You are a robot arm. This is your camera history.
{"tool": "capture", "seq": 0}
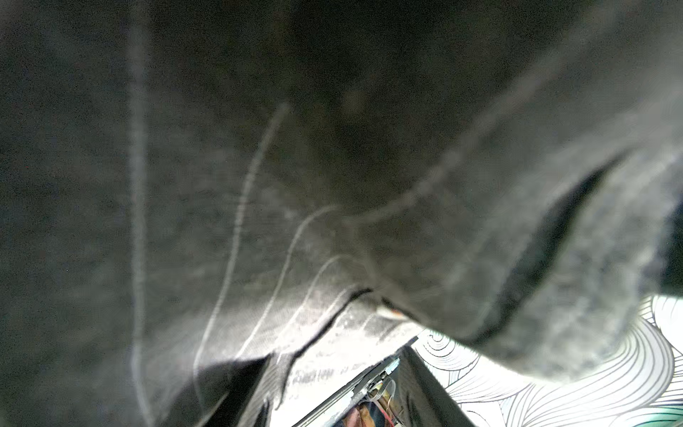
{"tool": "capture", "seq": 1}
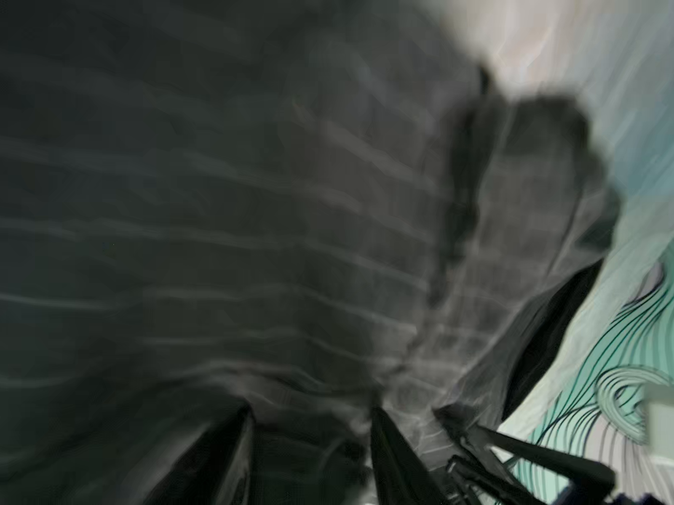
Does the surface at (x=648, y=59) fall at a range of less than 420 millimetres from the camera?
Yes.
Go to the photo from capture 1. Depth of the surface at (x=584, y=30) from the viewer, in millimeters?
143 millimetres from the camera.
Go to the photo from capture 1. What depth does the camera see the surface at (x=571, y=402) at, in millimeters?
574 millimetres, roughly.
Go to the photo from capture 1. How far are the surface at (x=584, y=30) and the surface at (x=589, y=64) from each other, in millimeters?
20 millimetres or so.
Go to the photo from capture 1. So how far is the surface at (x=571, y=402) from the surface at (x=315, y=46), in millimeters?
It comes to 748 millimetres.
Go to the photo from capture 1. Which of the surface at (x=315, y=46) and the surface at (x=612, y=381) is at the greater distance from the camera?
The surface at (x=612, y=381) is deeper.
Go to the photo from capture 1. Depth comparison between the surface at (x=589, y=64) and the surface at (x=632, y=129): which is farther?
The surface at (x=632, y=129), it's more distant.
